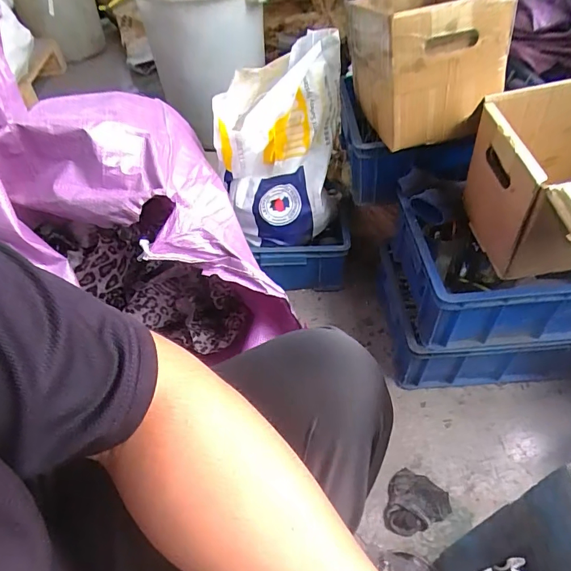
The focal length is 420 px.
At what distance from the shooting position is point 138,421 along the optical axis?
25.3cm

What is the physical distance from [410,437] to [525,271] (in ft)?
1.19

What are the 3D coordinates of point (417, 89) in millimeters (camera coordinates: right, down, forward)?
(211, -313, 676)

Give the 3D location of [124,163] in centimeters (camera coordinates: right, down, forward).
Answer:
(-22.3, -16.9, 58.5)

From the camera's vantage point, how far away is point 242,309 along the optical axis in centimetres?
79.7

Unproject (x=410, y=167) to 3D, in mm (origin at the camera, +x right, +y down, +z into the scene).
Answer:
(227, -216, 770)

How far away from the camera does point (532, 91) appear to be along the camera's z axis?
61.0cm

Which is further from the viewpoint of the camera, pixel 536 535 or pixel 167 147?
pixel 167 147

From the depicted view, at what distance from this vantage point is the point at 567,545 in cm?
32.7

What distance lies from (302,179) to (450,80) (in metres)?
0.32

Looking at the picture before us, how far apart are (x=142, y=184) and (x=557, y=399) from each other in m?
0.84

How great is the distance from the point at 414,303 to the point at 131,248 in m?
0.53

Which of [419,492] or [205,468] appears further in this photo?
[419,492]

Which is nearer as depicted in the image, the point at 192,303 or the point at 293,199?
the point at 192,303

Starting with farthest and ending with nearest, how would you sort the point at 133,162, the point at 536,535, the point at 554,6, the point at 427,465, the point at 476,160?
1. the point at 554,6
2. the point at 427,465
3. the point at 476,160
4. the point at 133,162
5. the point at 536,535

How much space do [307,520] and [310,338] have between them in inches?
5.90

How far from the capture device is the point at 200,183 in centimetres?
70.7

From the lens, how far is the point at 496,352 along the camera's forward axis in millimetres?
769

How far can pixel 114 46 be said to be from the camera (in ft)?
6.43

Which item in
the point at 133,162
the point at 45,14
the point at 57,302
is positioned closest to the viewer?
the point at 57,302

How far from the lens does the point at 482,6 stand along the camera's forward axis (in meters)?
0.62

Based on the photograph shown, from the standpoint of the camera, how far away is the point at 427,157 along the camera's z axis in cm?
76.0

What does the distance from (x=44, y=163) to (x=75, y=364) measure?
1.537 ft
